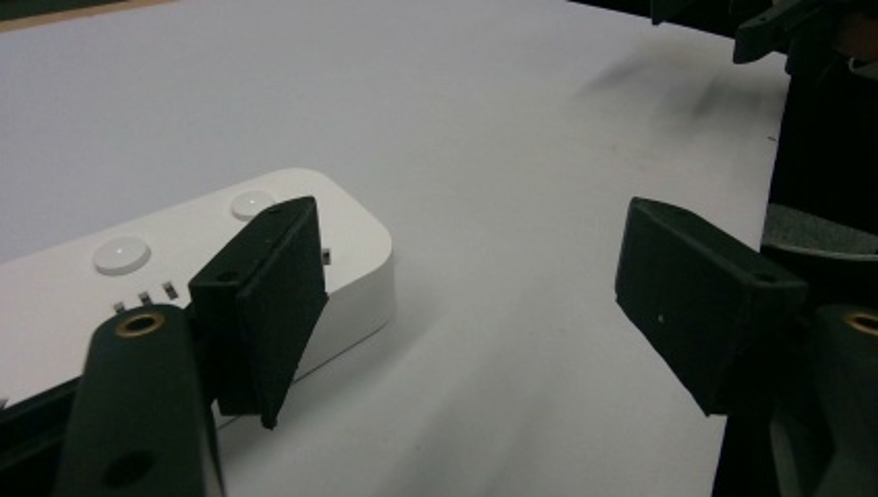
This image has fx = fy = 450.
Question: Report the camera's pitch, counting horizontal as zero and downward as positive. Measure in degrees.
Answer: 41 deg

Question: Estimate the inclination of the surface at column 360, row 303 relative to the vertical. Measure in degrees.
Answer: 4 deg

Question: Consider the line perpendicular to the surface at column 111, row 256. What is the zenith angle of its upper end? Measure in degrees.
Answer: 3 deg

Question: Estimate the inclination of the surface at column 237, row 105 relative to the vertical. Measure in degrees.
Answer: 90 deg

